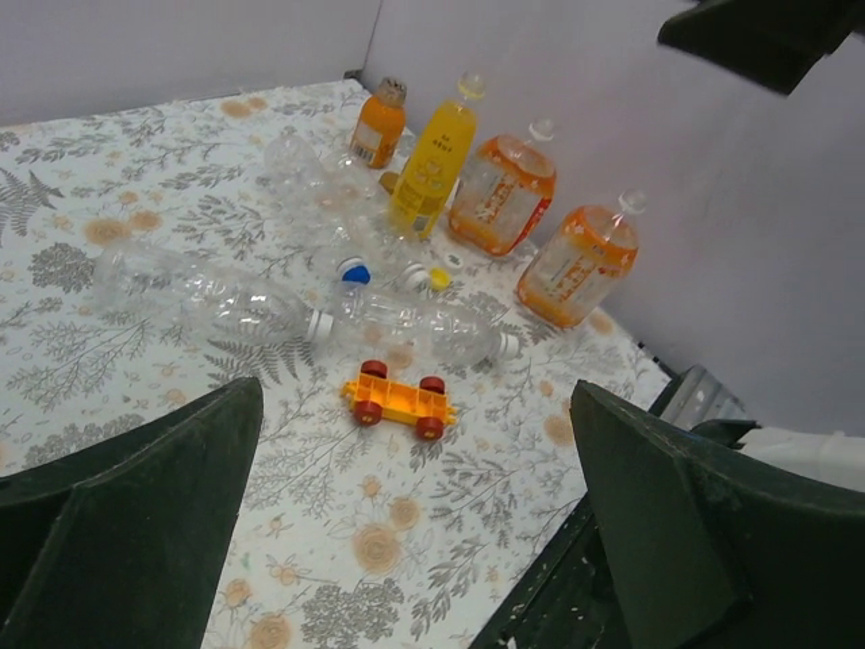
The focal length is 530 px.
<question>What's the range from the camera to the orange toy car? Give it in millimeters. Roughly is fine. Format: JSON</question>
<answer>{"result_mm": 527}</answer>
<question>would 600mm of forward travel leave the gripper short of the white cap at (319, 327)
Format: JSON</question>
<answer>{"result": false}</answer>
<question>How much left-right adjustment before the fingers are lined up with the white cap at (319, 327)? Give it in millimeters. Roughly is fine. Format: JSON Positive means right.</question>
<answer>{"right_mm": -99}</answer>
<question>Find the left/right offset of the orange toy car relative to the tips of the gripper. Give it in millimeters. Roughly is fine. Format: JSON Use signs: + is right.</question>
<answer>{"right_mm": -41}</answer>
